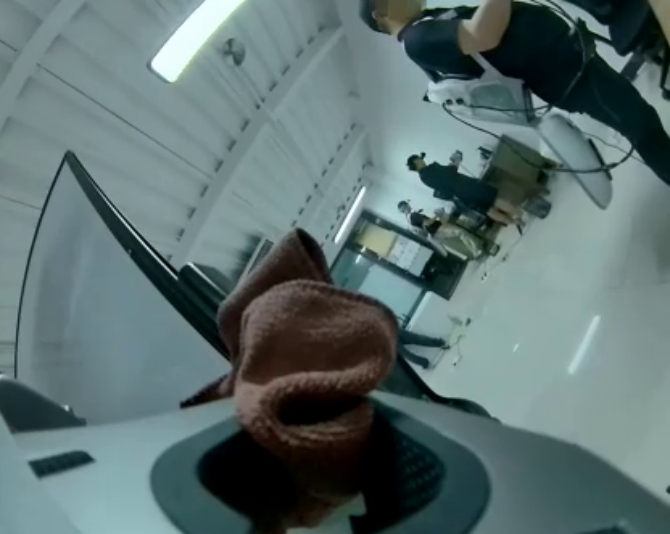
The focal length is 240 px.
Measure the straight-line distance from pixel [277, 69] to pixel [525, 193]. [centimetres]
~285 centimetres
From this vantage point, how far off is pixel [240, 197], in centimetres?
~233 centimetres
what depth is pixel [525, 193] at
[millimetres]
~2256 millimetres
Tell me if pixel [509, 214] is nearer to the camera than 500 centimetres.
Yes
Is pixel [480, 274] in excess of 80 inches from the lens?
Yes
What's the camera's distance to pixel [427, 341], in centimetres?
~316 centimetres
